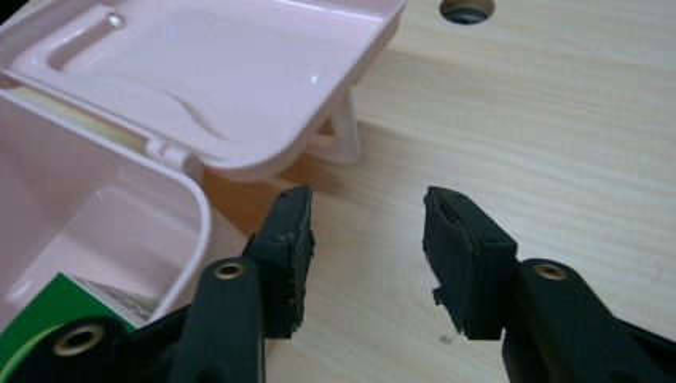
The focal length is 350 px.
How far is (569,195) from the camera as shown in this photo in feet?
0.754

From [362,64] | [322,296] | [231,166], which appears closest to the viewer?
[231,166]

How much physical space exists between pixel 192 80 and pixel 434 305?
0.199 meters

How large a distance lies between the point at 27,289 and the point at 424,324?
0.958 feet

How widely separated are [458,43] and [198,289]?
1.027 ft

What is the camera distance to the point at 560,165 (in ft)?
0.788

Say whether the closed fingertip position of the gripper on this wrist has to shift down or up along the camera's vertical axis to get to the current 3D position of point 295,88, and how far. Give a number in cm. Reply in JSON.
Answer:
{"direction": "up", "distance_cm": 6.3}

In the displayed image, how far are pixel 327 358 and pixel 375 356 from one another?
2.9 cm

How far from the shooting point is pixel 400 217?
243mm

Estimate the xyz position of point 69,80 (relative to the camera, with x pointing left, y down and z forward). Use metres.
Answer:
(0.155, -0.064, 0.199)

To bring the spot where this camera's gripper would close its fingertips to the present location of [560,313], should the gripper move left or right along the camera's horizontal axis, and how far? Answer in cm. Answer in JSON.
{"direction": "right", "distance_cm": 2.7}

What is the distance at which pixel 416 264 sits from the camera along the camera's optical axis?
22.7 cm

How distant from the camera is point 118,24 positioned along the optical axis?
0.234 metres

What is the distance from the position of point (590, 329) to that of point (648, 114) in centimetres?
27.8

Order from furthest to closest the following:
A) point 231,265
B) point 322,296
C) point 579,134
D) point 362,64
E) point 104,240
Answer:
point 104,240 > point 579,134 > point 322,296 > point 362,64 > point 231,265

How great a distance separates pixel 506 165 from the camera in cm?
24.7

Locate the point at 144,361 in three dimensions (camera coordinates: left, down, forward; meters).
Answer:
(0.035, 0.031, 0.062)

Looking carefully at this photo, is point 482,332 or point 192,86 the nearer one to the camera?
point 482,332

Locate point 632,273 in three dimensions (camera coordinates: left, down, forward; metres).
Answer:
(-0.174, 0.049, 0.203)

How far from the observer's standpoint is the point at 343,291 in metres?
0.227

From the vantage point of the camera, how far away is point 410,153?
0.264m

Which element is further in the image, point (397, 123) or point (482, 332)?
point (397, 123)

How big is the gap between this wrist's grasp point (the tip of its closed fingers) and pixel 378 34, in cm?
12.0

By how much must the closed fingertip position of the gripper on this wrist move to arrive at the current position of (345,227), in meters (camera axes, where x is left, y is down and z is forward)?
(0.003, 0.019, 0.134)

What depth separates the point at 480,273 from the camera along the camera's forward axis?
6.9 cm

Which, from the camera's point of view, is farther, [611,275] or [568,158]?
[568,158]

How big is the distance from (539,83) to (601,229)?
0.123 m
